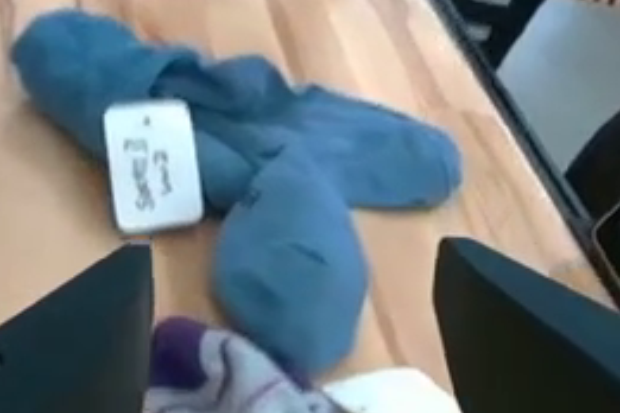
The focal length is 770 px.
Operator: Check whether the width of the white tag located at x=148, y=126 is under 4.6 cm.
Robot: yes
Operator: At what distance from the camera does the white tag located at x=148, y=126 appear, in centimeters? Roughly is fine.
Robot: ~31 cm
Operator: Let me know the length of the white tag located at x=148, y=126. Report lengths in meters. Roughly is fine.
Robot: ~0.05 m
